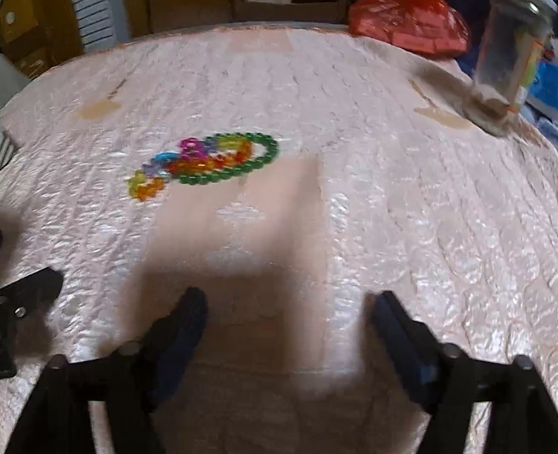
If you stretched a string from the spot at (419, 152) straight to the spot at (504, 350), how long would it be? Roughly is fine. About 15 cm apart.
Please identify which of the spot at (167, 9) and the spot at (504, 350) is nearest the camera. Pretty sure it's the spot at (504, 350).
What is the Euclidean distance between the spot at (260, 212) and the spot at (316, 20)? Roughly is fine. Just about 90 cm.
Between the spot at (167, 9) and the spot at (139, 131), what's the distance? Roughly is fine. That's roughly 96 cm.
The spot at (331, 157) — depth? Roughly is fine. That's 18 cm.
The spot at (419, 152) closer than 28 cm to the lens? yes
Depth comparison between the spot at (260, 212) and the spot at (316, 20): which is farther? The more distant is the spot at (316, 20).
Depth of the spot at (139, 131) from the viewer? Roughly is fine. About 21 cm.
